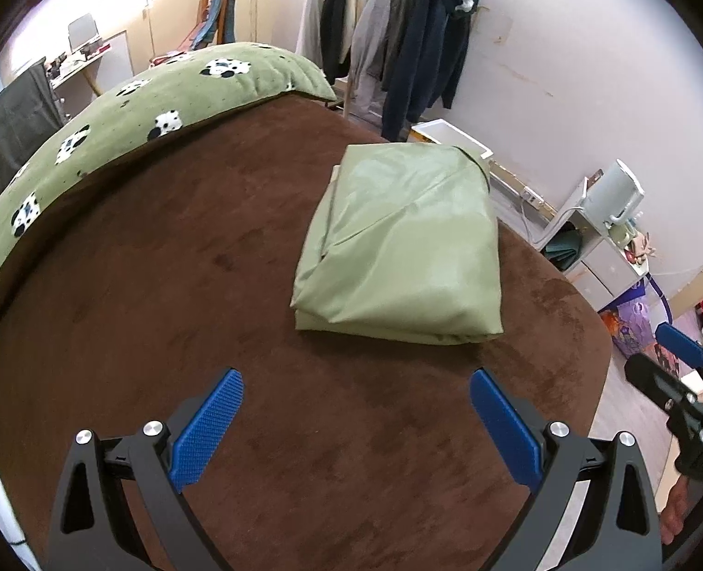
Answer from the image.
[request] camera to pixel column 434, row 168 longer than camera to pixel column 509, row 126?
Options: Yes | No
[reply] No
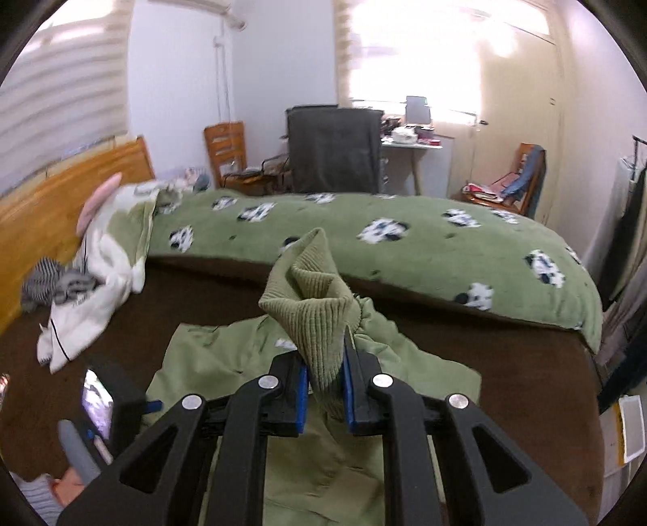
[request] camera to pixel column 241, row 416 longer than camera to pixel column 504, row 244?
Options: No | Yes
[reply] No
